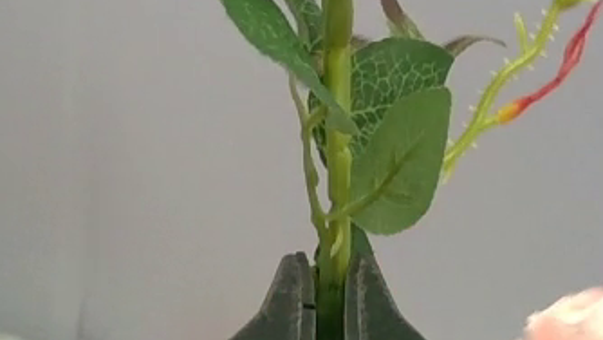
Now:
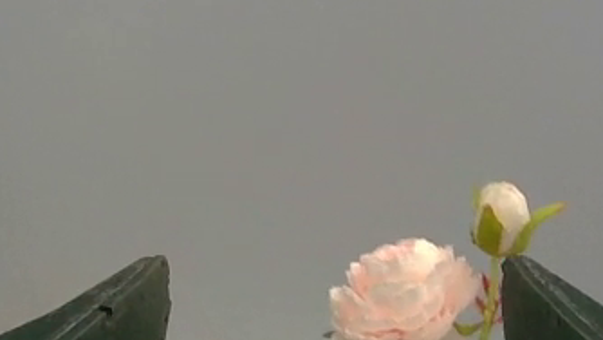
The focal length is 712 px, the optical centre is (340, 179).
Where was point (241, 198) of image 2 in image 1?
[414, 226]
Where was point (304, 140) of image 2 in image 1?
[478, 169]
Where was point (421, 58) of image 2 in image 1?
out of view
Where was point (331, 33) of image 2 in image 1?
[507, 61]
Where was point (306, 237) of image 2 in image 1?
[479, 267]
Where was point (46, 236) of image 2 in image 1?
[229, 258]
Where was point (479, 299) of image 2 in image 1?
out of view
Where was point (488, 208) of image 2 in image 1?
out of view
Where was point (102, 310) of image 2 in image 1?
on the gripper
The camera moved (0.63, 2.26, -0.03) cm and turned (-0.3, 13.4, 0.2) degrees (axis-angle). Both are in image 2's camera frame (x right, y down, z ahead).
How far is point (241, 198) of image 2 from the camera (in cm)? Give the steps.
Match in image 1: (414, 226)
Lens distortion: small
Corrected for the turn = (414, 226) rotated by (0.3, -13.4, -0.2) degrees = (247, 222)
Disparity in y = 222 − 198 = 24 px
Pixels from centre = 222 − 179 = 43 px
Depth = (focal length × move down − pixels from centre × move ahead) / disparity = (712 × 2.26 − 43 × (-0.03)) / 24 = (1609.12 − (-1.29)) / 24 = 1610.41 / 24 = 67.1 cm
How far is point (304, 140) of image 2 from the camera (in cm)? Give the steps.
Match in image 1: (478, 169)
Lens distortion: small
Corrected for the turn = (478, 169) rotated by (0.3, -13.4, -0.2) degrees = (310, 165)
Disparity in y = 165 − 140 = 25 px
Pixels from centre = 165 − 179 = -14 px
Depth = (focal length × move down − pixels from centre × move ahead) / disparity = (712 × 2.26 − (-14) × (-0.03)) / 25 = (1609.12 − 0.42) / 25 = 1608.7 / 25 = 64.3 cm
